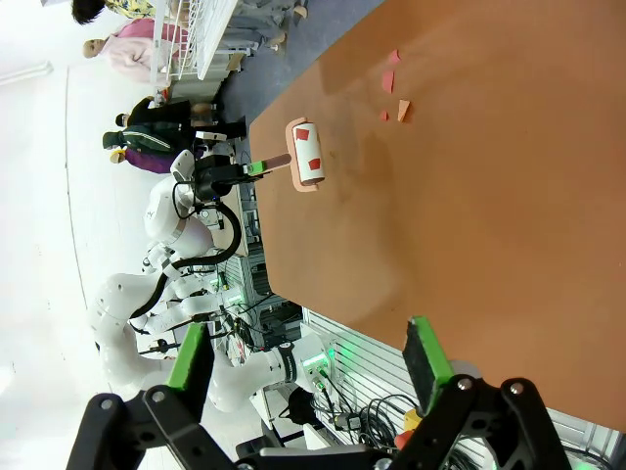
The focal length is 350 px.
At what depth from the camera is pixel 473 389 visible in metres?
0.091

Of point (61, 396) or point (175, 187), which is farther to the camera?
point (61, 396)

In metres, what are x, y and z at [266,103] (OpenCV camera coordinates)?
(-0.427, -1.256, 3.032)

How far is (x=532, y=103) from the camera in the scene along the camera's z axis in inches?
12.26

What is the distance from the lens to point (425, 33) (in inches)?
16.67

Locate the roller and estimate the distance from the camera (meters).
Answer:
(305, 153), 0.610 meters

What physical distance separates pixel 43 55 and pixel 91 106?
0.841 m

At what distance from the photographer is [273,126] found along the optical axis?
990 millimetres

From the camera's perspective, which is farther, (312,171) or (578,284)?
(312,171)

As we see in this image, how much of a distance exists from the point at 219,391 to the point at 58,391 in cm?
314.5

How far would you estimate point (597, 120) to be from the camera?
247mm

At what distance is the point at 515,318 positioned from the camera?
1.240 feet

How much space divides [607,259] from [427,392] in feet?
0.977

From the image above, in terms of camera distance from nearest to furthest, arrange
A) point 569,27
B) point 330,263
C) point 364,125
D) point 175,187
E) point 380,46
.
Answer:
point 569,27
point 380,46
point 364,125
point 175,187
point 330,263

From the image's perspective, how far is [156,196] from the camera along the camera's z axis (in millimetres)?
732

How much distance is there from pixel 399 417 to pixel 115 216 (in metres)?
3.219

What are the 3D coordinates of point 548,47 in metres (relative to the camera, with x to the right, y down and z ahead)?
(0.245, -0.203, 0.272)

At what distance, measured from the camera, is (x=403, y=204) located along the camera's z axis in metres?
0.544
